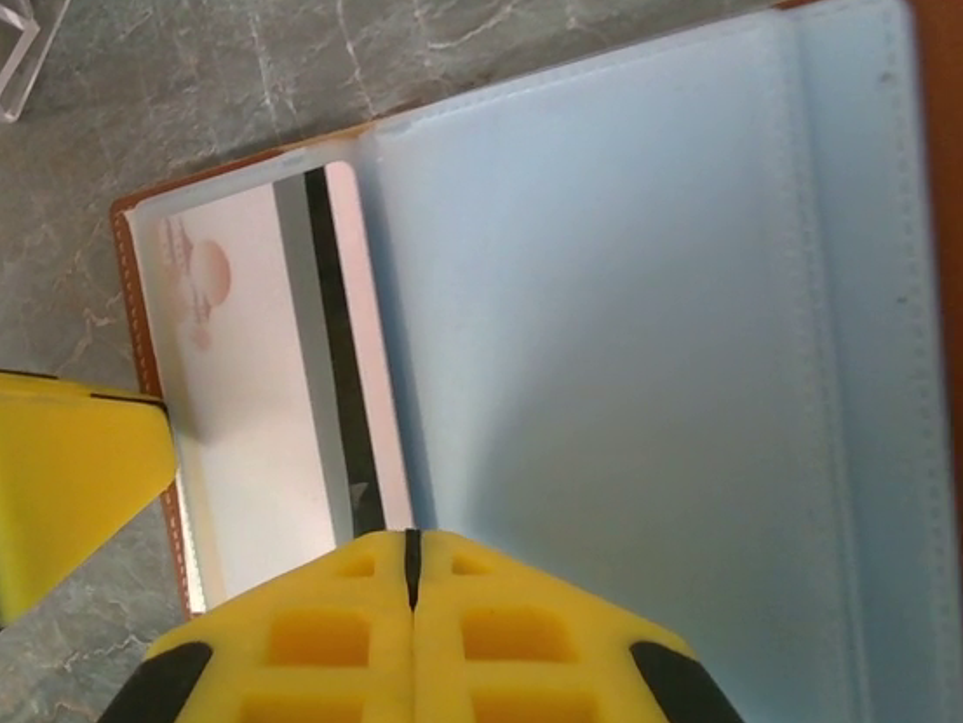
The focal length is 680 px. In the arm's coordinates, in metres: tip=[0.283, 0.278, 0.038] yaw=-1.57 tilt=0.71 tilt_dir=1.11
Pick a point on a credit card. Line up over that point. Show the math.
Credit card: pixel (255, 403)
Where the gripper would land: (466, 534)
Gap right in the picture ≈ -0.045 m
Gap up in the picture ≈ 0.012 m
Picture right, in the arm's axes = (cos(yaw), sin(yaw)) = (cos(-1.57), sin(-1.57)) = (0.001, -1.000)
Picture up, in the arm's axes = (-sin(yaw), cos(yaw)) = (1.000, 0.001)
Move = gap right × picture right + gap up × picture up = -0.045 × (0.001, -1.000) + 0.012 × (1.000, 0.001) = (0.012, 0.045) m
Target = tip + move = (0.283, 0.278) + (0.012, 0.045) = (0.295, 0.323) m
Distance to move = √(0.012² + 0.045²) = 0.047 m
Lined up before the move (within 0.02 m)? 0.047 ≥ 0.02, so no
